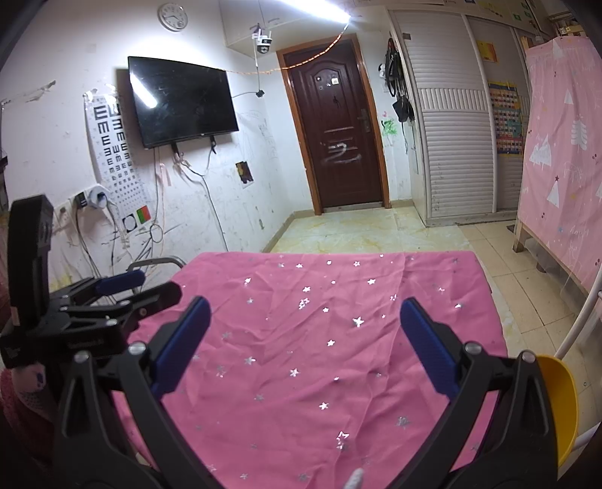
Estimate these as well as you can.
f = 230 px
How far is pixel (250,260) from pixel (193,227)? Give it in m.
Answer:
about 0.99m
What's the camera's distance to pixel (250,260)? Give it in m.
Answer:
about 0.45m
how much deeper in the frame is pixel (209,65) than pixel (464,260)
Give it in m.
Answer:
about 1.05m
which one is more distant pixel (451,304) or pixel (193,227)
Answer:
pixel (193,227)
